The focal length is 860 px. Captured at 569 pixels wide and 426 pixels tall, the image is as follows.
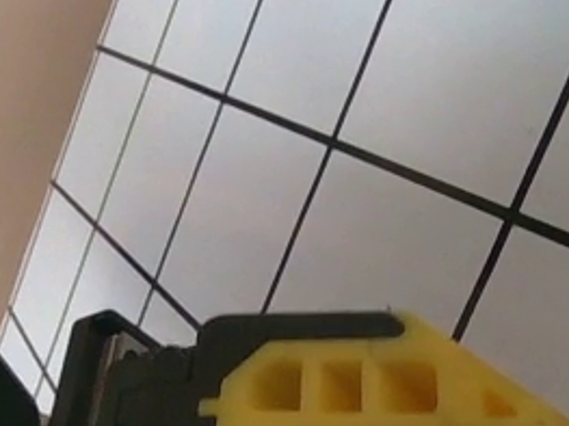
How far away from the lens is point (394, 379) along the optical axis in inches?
6.02

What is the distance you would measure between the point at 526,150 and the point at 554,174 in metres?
0.014

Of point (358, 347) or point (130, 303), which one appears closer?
point (358, 347)

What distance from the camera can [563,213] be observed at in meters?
0.246

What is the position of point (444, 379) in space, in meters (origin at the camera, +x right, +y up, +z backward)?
(0.027, -0.029, -0.148)

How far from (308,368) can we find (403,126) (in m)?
0.169

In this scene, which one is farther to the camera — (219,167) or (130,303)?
(130,303)

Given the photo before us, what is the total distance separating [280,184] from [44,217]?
289 millimetres

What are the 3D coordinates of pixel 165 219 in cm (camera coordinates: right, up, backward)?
(-6.3, -0.4, -44.4)

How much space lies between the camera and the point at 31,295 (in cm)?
58.1

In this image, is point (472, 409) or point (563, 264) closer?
point (472, 409)

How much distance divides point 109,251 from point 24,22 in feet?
0.773

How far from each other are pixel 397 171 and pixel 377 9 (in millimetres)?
73

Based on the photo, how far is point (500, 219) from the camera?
26.3 centimetres

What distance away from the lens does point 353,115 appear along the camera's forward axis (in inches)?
13.21

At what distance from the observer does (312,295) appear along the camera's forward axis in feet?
1.074

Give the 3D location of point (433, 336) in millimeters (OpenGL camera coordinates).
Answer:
(26, -22, -155)

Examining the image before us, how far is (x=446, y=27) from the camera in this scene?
306 millimetres

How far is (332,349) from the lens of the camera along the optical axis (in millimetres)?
158

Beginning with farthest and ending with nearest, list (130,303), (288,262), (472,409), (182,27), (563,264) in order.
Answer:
(182,27) > (130,303) > (288,262) > (563,264) > (472,409)

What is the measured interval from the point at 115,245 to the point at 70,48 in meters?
0.206

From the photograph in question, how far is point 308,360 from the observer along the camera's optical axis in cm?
15.7

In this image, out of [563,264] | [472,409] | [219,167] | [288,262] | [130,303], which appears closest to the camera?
[472,409]
